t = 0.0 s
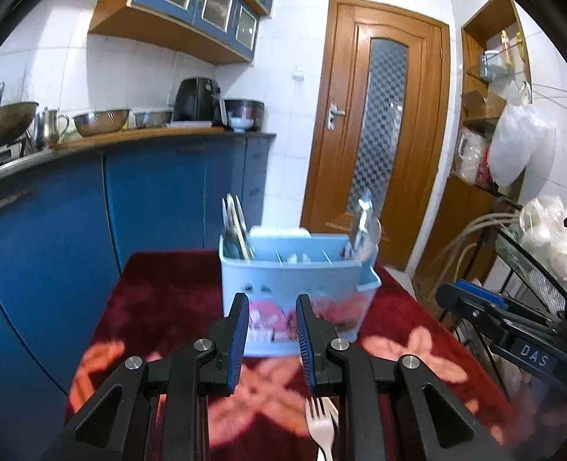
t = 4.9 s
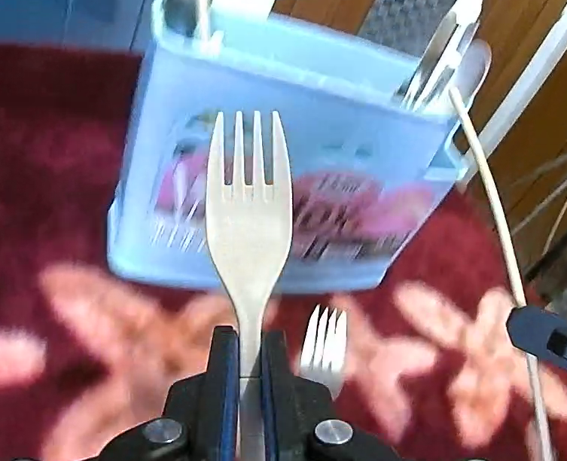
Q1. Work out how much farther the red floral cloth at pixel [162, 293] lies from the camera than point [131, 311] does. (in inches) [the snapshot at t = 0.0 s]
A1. approximately 2.2 inches

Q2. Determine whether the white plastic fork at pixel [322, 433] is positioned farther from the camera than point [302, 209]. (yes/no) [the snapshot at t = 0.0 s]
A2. no

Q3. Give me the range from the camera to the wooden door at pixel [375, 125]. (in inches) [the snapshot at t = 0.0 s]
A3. approximately 54.0 inches

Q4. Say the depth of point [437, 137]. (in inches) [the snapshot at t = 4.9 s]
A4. approximately 8.9 inches

